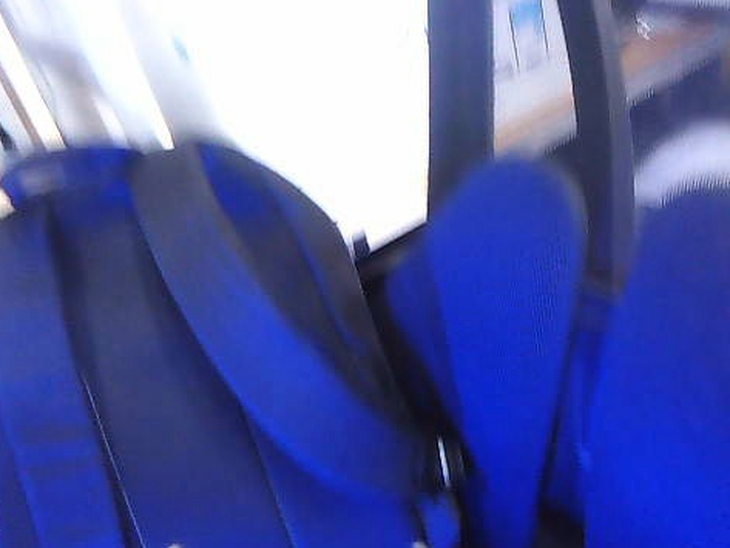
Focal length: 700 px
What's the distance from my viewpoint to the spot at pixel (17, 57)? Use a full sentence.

As far as I can tell, the spot at pixel (17, 57) is 626 millimeters from the camera.

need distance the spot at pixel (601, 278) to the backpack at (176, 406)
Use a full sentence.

The straight-line distance between the spot at pixel (601, 278) and the backpack at (176, 406) is 323 millimeters.

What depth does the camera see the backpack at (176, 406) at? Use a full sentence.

The backpack at (176, 406) has a depth from the camera of 534 millimeters.

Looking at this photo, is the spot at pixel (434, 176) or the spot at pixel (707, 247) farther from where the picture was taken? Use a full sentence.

Comparing the spot at pixel (707, 247) and the spot at pixel (434, 176), the more distant object is the spot at pixel (434, 176).

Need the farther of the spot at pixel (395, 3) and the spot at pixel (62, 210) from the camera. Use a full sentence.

Depth comparison of the spot at pixel (395, 3) and the spot at pixel (62, 210): the farther is the spot at pixel (395, 3).

